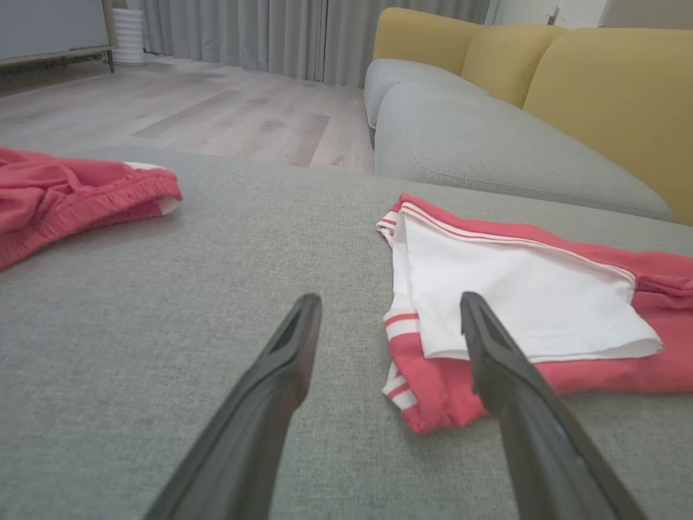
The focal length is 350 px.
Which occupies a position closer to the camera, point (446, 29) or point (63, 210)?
point (63, 210)

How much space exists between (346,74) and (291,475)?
3.652 m

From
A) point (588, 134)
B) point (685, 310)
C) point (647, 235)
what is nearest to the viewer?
point (685, 310)

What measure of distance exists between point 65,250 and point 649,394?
35.0 cm

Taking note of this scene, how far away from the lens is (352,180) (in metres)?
0.379

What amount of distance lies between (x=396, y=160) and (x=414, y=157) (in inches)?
3.38

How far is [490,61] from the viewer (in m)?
1.872

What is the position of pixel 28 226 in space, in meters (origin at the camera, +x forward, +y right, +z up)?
(0.223, -0.186, 0.020)

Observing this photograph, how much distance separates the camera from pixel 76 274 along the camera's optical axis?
212 millimetres

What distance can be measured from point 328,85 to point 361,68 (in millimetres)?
377

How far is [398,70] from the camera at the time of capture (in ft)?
6.003

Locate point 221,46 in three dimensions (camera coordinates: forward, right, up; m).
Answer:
(3.291, -1.088, 1.883)

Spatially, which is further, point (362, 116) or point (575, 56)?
point (362, 116)

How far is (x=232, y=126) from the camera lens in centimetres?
178.8

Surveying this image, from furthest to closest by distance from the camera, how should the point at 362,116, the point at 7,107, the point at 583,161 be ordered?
1. the point at 362,116
2. the point at 7,107
3. the point at 583,161

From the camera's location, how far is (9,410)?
14.7 centimetres

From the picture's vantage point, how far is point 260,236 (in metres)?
0.259

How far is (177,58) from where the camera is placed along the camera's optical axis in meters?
3.346

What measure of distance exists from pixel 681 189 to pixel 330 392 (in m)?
0.890

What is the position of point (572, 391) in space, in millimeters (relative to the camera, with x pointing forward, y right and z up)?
(159, 112, -65)

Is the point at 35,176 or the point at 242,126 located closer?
the point at 35,176

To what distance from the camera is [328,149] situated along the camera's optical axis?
1.692 meters

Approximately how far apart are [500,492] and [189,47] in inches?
157.86
